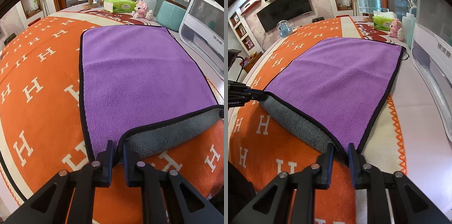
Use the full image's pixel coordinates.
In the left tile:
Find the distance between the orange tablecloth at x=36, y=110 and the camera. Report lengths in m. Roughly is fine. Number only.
0.15

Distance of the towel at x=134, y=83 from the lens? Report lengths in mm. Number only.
163

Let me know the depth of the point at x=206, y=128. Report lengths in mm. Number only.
131

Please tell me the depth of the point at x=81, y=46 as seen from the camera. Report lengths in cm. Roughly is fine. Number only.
20

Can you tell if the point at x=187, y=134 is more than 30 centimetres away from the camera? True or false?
False

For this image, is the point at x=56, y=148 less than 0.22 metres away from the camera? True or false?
True

